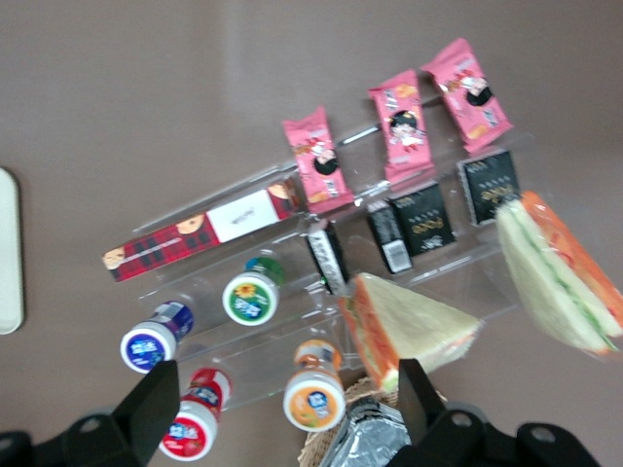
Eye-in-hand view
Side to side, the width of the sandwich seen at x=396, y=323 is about 111 mm.
